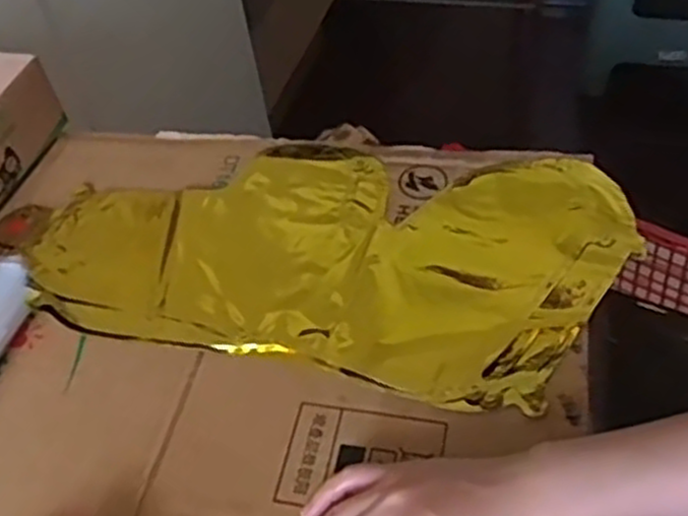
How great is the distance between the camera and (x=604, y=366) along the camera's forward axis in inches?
32.64

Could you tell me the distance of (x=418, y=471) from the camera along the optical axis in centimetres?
43.0

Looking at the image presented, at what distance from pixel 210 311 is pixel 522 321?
0.209 meters

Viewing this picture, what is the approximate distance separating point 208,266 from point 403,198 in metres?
0.155

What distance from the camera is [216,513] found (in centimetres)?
46.2

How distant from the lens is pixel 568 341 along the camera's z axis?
0.517 metres

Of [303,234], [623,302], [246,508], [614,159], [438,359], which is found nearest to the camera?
[246,508]

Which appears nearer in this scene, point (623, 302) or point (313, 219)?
point (313, 219)

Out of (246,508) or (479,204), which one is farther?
(479,204)

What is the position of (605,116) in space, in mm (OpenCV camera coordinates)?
(641, -348, 1973)

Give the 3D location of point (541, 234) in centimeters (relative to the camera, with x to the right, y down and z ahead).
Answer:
(14.2, -1.7, 58.2)

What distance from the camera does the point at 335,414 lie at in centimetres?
49.6

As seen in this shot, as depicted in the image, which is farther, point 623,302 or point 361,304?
point 623,302

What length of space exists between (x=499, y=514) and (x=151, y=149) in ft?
1.430

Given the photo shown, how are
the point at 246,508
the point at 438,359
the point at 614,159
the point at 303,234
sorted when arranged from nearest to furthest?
1. the point at 246,508
2. the point at 438,359
3. the point at 303,234
4. the point at 614,159

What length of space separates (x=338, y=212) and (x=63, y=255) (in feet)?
0.682

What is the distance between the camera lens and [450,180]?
632 mm

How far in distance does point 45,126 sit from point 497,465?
47.9cm

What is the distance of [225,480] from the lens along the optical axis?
1.555ft

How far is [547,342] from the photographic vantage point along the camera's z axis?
1.701 ft

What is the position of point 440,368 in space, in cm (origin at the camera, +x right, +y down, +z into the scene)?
(6.1, 7.0, 51.5)

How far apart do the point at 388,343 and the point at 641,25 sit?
1.856 metres

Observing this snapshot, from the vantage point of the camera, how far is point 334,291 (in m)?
0.553
